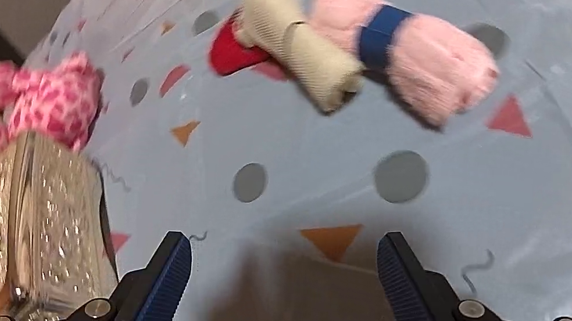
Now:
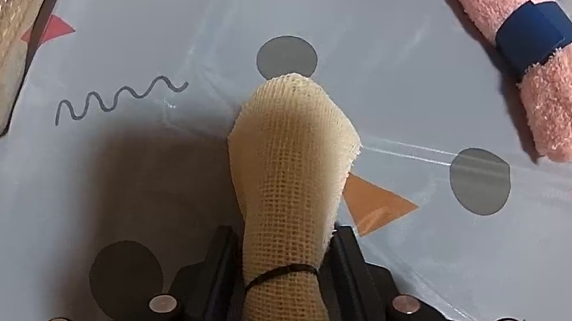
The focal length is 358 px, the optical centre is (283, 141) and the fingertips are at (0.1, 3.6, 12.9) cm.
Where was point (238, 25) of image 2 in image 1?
[214, 178]
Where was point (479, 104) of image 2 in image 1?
[375, 122]
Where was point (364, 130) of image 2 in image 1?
[310, 198]
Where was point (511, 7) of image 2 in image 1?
[352, 42]
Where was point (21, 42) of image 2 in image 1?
[103, 259]
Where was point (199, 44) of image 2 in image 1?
[200, 205]
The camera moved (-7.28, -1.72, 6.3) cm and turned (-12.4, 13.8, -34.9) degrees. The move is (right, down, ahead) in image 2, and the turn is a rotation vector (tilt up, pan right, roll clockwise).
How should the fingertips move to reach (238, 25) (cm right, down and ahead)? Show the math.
Same point in image 1: (214, 178)
Lens distortion: small
Without the rotation = (214, 178) rotated by (12.4, -13.8, 34.9) degrees = (136, 26)
Parallax in x = 136 - 238 = -102 px
Pixels from centre = 136 - 283 = -147 px
Depth = (focal length × move right - pixels from centre × move ahead) / parallax = (358 × (-7.28) - (-147) × 6.3) / (-102) = (-2606.24 - (-926.1)) / (-102) = -1680.14 / (-102) = 16.5 cm
Right of the camera ≈ -2.2 cm
Down from the camera ≈ -5.6 cm
From the fingertips = (right, down, depth) - fingertips = (-2.2, -5.6, 16.5) - (0.1, 3.6, 12.9) = (-2.3, -9.2, 3.6) cm
Between the fingers? no
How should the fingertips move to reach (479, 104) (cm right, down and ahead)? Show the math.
Same point in image 1: (375, 122)
Lens distortion: too large to triangulate
Depth by eye ≈ 14.6 cm
Right of the camera ≈ 9.0 cm
Down from the camera ≈ -1.7 cm
From the fingertips = (right, down, depth) - fingertips = (9.0, -1.7, 14.6) - (0.1, 3.6, 12.9) = (8.9, -5.3, 1.7) cm
Between the fingers? no
